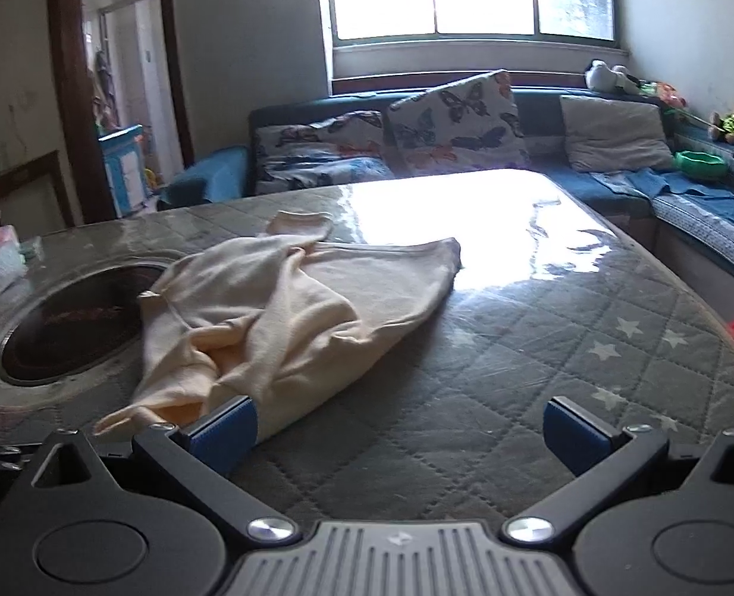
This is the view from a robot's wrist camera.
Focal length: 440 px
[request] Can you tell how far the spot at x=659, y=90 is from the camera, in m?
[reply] Approx. 1.9 m
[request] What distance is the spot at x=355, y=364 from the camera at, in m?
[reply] Approx. 0.3 m
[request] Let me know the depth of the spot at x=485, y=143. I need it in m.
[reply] Approx. 1.9 m
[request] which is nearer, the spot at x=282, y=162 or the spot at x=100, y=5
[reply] The spot at x=282, y=162
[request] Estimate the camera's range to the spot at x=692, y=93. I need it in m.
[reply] Approx. 1.8 m
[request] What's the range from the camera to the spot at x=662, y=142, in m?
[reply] Approx. 1.8 m
